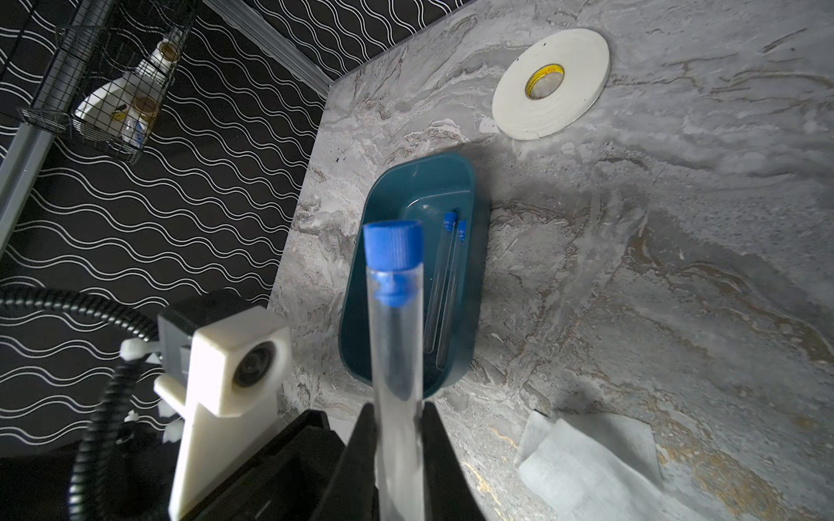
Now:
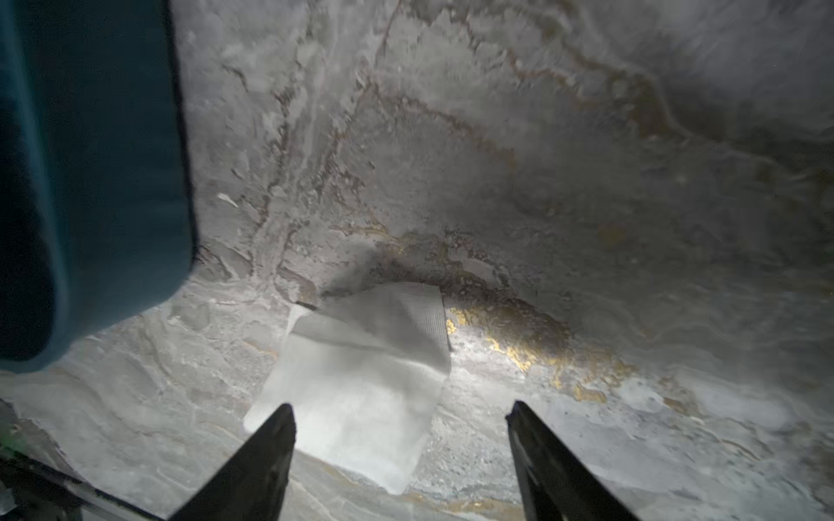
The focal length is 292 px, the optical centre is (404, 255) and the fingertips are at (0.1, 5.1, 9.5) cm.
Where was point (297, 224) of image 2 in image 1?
[542, 360]
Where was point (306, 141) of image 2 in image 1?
[555, 316]
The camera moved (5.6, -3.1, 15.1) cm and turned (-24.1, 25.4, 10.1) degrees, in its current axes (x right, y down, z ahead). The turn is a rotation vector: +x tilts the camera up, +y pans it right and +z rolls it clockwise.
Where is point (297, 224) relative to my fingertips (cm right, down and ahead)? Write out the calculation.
Same point in image 1: (542, 360)
Lens distortion: small
With the camera's turn undone = (542, 360) rotated by (24.1, -25.4, -10.1) degrees = (403, 217)
Parallax in x = 403 - 297 = 106 px
Pixels from centre = 403 - 404 = -1 px
Depth = (focal length * move right - pixels from centre * move ahead) / parallax = (292 * 5.6 - (-1) * 15.1) / 106 = (1635.2 - (-15.1)) / 106 = 1650.3 / 106 = 15.6 cm
Right of the camera = (x - centre x) * depth / focal length = (297 - 404) * 15.6 / 292 = -5.7 cm
Down from the camera = (y - centre y) * depth / focal length = (224 - 255) * 15.6 / 292 = -1.7 cm
From the fingertips = (right, down, depth) - fingertips = (-5.7, -1.7, 15.6) - (0.1, 5.1, 9.5) = (-5.8, -6.8, 6.1) cm
Between the fingers? no
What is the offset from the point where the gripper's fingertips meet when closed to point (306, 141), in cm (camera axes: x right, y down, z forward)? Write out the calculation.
Same point in image 1: (555, 316)
Lens distortion: small
With the camera's turn undone = (555, 316) rotated by (24.1, -25.4, -10.1) degrees = (411, 176)
Parallax in x = 411 - 306 = 105 px
Pixels from centre = 411 - 404 = 7 px
Depth = (focal length * move right - pixels from centre * move ahead) / parallax = (292 * 5.6 - 7 * 15.1) / 105 = (1635.2 - 105.7) / 105 = 1529.5 / 105 = 14.6 cm
Right of the camera: about -4.9 cm
Down from the camera: about -5.3 cm
From the fingertips = (right, down, depth) - fingertips = (-4.9, -5.3, 14.6) - (0.1, 5.1, 9.5) = (-5.0, -10.4, 5.1) cm
Between the fingers? no
